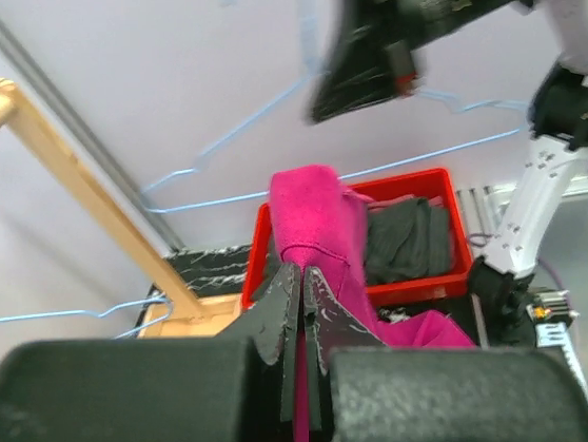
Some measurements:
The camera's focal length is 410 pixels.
Could you estimate how far the point at column 458, row 266 is from the camera? Report lengths in mm.
The point at column 458, row 266 lies at roughly 733 mm from the camera.
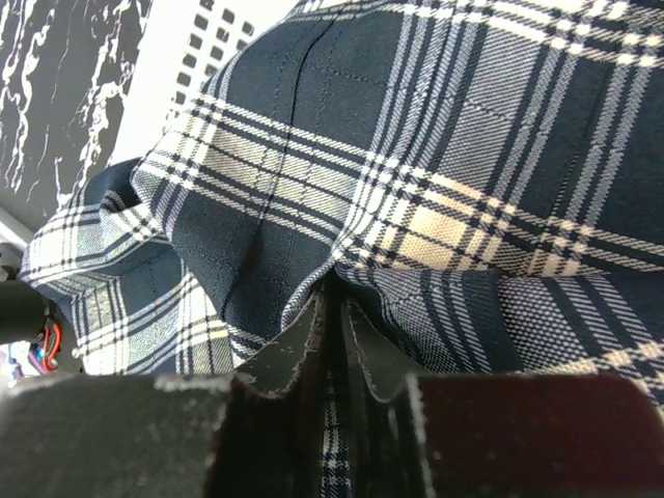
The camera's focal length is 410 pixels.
Could you estimate how far the point at column 210, row 95 is from the camera? Report lengths in mm.
The point at column 210, row 95 lies at roughly 166 mm from the camera.
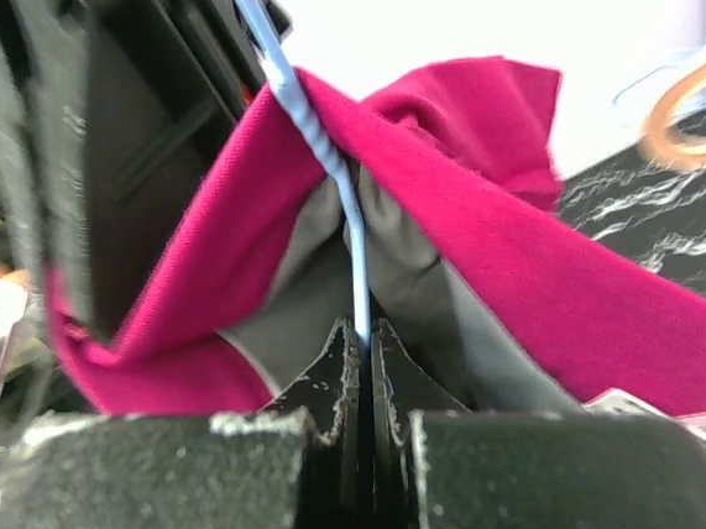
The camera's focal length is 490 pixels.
Could you estimate how far the point at column 594, row 230 is from the camera? Report lengths in mm.
The point at column 594, row 230 lies at roughly 739 mm from the camera.
